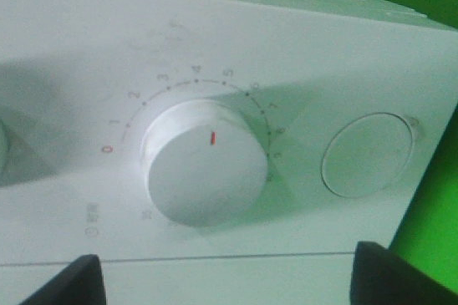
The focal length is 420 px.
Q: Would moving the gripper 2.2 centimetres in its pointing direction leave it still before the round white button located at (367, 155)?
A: yes
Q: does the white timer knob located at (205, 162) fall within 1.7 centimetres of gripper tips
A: no
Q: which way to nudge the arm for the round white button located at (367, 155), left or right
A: right
